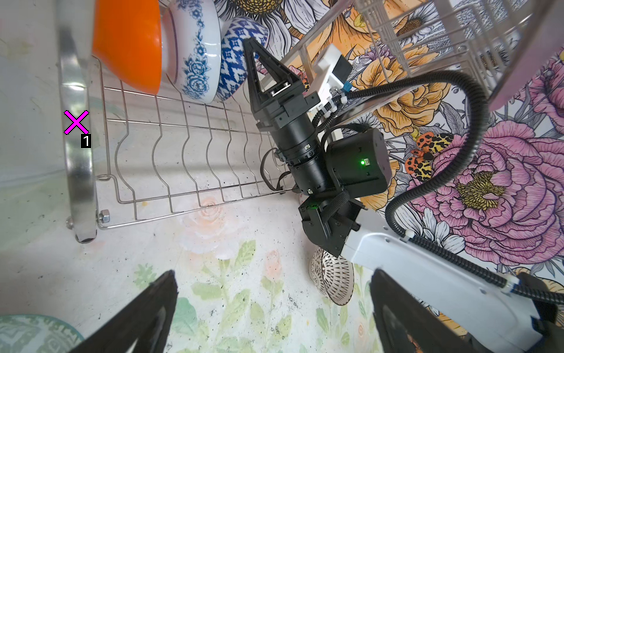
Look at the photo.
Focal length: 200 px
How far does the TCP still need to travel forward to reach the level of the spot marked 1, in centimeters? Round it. About 5 cm along the axis.
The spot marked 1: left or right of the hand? That's left.
